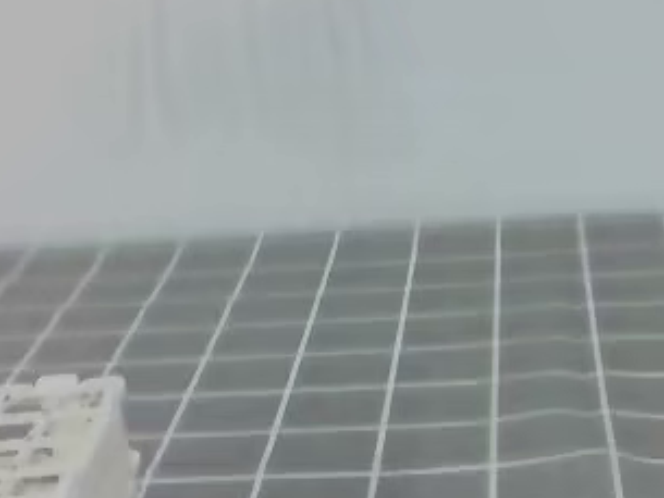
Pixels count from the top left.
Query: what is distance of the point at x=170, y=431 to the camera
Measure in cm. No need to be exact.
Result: 57 cm.
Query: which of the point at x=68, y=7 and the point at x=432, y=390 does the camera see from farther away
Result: The point at x=68, y=7.
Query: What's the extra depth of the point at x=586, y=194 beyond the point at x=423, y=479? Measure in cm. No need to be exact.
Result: 26 cm.
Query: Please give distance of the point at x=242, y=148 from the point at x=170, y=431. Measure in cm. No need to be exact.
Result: 27 cm.
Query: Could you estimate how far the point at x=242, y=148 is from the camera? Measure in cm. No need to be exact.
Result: 80 cm.
